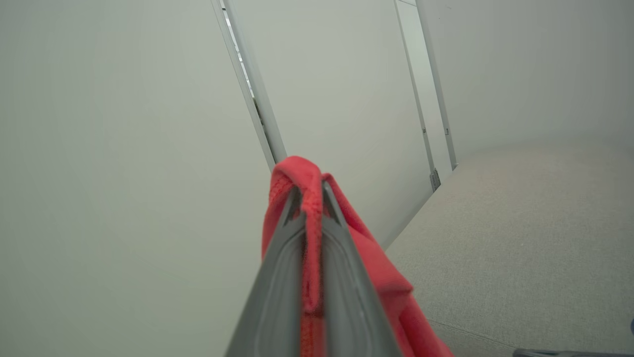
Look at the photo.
If I'm looking through this camera, how far away is the point at (457, 251)? 54.2 centimetres
How far is the point at (582, 267) to the point at (358, 124)? 68.5 centimetres
In terms of depth, which comes first from the camera: the point at (358, 124) or the point at (577, 293)? The point at (577, 293)
How much distance separates the camera from the point at (199, 154)? 56.8 centimetres
Which is nearest the camera out of the point at (382, 28) and the point at (165, 99)? The point at (165, 99)
How far is the point at (582, 267) from where the picture was taken? 38.9 centimetres
